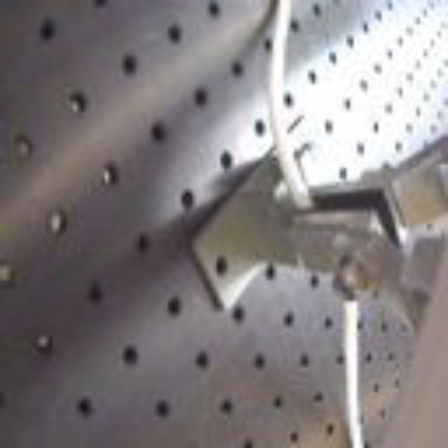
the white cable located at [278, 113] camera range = 15 cm
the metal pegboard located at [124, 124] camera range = 14 cm
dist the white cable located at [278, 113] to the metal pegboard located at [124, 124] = 6 cm
